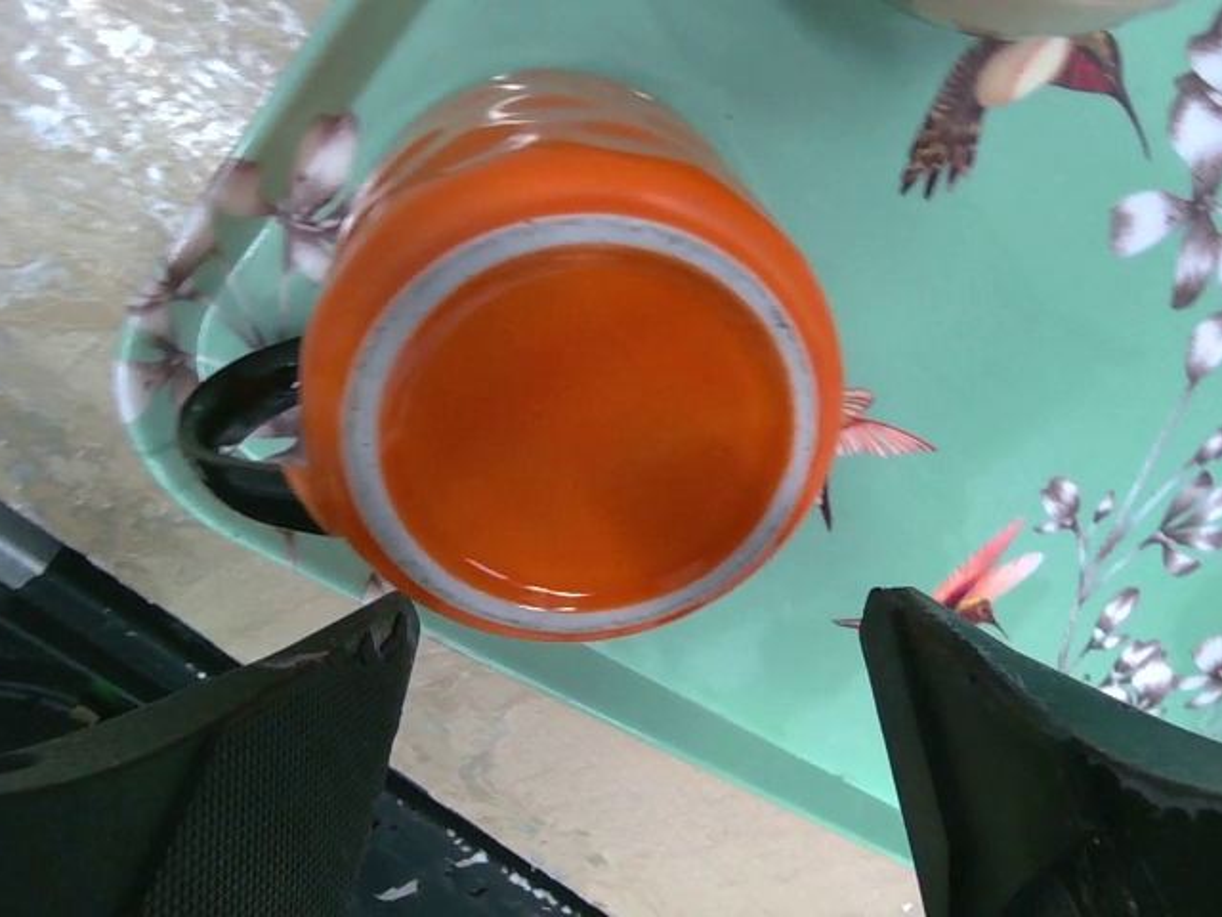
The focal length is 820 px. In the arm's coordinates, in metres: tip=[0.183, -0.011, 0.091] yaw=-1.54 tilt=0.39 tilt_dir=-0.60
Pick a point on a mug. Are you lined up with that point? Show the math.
Mug: pixel (560, 373)
Spot straight below the gripper: (656, 605)
Gap right in the picture ≈ -0.014 m
Gap up in the picture ≈ 0.050 m
Picture right, in the arm's axes = (cos(yaw), sin(yaw)) = (cos(-1.54), sin(-1.54)) = (0.031, -1.000)
Picture up, in the arm's axes = (-sin(yaw), cos(yaw)) = (1.000, 0.031)
Move = gap right × picture right + gap up × picture up = -0.014 × (0.031, -1.000) + 0.050 × (1.000, 0.031) = (0.050, 0.016) m
Goal = tip + move = (0.183, -0.011) + (0.050, 0.016) = (0.233, 0.005) m
Length of the move = √(0.050² + 0.016²) = 0.052 m
Lined up (within 0.02 m)? 0.052 ≥ 0.02, so no
